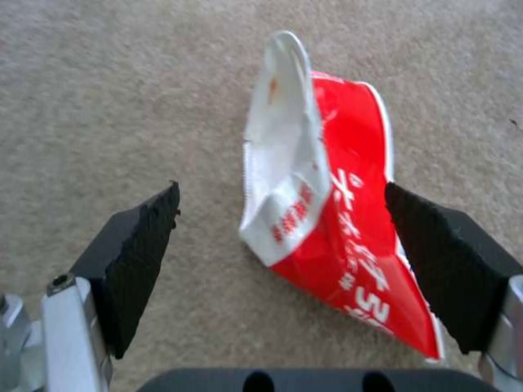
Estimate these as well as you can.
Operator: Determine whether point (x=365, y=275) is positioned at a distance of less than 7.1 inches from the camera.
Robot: Yes
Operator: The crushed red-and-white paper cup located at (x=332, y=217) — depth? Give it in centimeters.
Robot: Somewhere near 11.7 centimeters.
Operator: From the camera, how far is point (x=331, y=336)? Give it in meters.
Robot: Point (x=331, y=336) sits about 0.150 meters away.
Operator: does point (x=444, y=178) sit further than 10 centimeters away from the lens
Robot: Yes
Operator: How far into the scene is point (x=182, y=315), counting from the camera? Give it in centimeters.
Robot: That's 14.7 centimeters.
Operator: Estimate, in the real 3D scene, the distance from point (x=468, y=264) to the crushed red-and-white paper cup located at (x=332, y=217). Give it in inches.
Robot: About 1.9 inches, straight-line.
